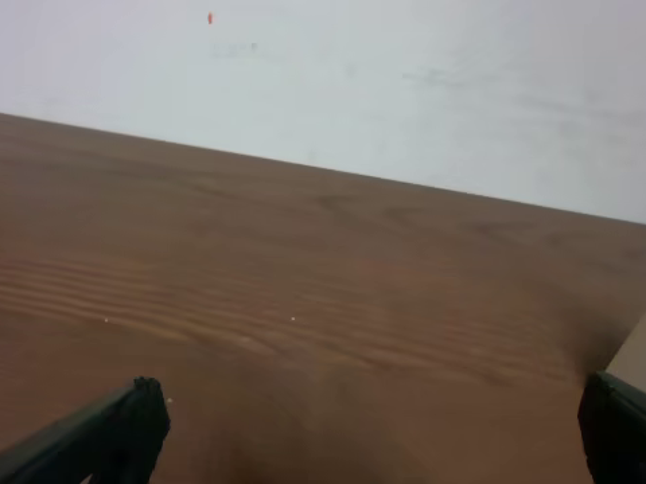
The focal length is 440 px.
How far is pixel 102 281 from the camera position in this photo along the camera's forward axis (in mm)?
367

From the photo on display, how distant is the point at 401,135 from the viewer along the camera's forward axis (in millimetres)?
571

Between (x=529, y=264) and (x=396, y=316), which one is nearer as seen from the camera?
(x=396, y=316)

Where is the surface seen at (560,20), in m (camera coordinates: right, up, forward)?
(0.273, 0.255, 0.475)

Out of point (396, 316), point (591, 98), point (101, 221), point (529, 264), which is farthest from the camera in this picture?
point (591, 98)

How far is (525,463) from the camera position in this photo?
0.265 meters

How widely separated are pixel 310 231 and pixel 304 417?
0.225m

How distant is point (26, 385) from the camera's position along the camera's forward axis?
281 millimetres

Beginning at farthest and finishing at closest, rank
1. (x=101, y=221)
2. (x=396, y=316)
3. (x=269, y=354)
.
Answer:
1. (x=101, y=221)
2. (x=396, y=316)
3. (x=269, y=354)

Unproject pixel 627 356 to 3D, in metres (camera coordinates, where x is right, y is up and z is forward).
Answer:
(0.203, -0.077, 0.272)

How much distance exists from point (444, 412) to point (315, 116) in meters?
0.407

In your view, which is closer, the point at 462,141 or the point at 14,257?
the point at 14,257

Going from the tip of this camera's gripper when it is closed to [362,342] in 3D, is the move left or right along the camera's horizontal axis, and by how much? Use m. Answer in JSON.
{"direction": "right", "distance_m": 0.024}

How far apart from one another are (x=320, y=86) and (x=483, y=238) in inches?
10.83

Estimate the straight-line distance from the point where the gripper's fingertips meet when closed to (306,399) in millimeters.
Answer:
208

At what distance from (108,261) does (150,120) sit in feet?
0.931

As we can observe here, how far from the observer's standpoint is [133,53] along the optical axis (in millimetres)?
558

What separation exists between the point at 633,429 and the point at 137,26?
24.19 inches

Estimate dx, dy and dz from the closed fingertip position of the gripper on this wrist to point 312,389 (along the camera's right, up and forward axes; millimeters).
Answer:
(-14, -66, 203)

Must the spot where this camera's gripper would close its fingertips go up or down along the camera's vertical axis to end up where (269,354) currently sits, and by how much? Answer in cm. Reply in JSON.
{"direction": "down", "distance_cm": 4.7}

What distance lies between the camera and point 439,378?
317mm

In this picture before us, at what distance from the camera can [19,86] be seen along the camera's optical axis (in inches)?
23.66

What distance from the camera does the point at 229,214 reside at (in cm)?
48.0

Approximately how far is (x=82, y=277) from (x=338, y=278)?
211 millimetres

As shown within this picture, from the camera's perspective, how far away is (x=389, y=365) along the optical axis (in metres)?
0.323

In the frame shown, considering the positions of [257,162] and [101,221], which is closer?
[101,221]

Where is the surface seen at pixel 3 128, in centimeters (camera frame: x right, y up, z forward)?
(-40.4, 14.5, 59.0)
